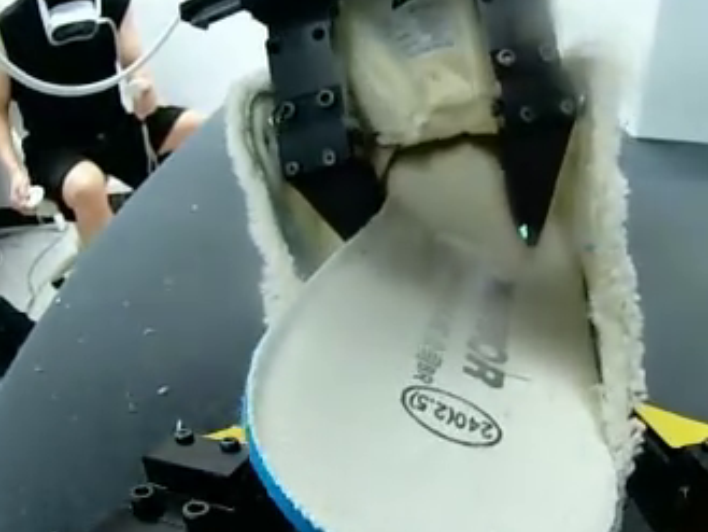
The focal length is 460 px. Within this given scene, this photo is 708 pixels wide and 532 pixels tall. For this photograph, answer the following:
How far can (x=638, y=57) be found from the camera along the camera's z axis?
28.6cm

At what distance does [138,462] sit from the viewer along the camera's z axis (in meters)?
0.128

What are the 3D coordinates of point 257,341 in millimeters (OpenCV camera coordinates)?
(-37, 28, 167)

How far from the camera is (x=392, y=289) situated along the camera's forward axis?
10.3cm

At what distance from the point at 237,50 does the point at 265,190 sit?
161.6cm

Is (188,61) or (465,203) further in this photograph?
(188,61)

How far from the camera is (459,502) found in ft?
0.209

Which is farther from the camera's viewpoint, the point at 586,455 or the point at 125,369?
the point at 125,369

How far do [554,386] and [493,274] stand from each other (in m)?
0.037

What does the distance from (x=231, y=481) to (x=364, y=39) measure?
0.392 feet

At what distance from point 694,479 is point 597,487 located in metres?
0.018

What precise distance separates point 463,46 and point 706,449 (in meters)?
0.119

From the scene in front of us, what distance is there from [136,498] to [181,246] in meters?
0.173

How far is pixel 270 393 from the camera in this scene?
7.2cm

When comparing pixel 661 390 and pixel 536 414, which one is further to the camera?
pixel 661 390

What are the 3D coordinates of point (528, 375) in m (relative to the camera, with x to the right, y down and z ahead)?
(0.036, 0.024, 0.089)

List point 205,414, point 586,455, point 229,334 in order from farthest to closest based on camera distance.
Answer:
point 229,334
point 205,414
point 586,455

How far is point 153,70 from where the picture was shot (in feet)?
5.073

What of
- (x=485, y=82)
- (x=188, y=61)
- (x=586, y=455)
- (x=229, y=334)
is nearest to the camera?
(x=586, y=455)

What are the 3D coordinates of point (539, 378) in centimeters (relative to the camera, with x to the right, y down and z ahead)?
(3.8, 2.4, 8.9)

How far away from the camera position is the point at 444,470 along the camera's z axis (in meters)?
0.069

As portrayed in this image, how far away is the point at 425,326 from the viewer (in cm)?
9.7

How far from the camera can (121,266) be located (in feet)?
0.715
